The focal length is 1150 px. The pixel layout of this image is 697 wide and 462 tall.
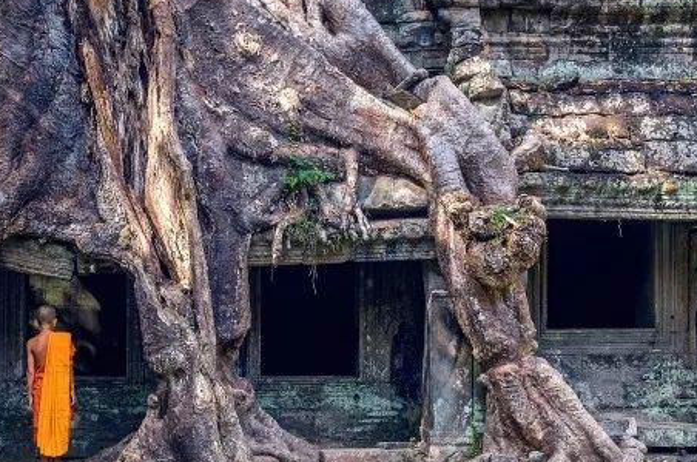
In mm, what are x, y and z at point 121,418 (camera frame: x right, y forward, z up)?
(-1892, 9430, -1559)

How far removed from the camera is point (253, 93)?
8.36 meters

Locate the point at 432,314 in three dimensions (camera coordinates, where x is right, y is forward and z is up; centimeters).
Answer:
(58, 807, -59)

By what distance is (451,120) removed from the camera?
811 cm

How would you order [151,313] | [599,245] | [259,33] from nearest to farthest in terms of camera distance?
[151,313], [259,33], [599,245]

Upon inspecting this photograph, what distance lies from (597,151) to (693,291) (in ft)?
6.95

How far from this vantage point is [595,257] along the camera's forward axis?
34.9ft

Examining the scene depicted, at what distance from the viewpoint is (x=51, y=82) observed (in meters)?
8.12

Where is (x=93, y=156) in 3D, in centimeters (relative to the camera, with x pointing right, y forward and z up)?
(-178, 795, 52)

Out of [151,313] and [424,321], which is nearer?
[151,313]

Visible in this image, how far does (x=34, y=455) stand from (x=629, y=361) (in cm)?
498

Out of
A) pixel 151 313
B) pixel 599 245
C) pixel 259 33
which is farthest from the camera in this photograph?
pixel 599 245

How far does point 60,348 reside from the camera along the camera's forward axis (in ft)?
25.8

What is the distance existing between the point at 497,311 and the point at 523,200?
0.76 metres

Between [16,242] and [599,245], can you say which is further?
[599,245]

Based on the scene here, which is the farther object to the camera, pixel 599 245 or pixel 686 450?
pixel 599 245

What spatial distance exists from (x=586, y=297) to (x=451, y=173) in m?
3.28

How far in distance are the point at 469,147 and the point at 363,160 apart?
769 mm

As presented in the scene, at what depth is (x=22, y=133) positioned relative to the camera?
8.00 m

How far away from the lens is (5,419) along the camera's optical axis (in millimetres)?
9269

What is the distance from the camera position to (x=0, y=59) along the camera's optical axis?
7913 millimetres

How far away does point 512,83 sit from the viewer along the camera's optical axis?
9003 mm

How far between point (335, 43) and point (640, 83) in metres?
2.38
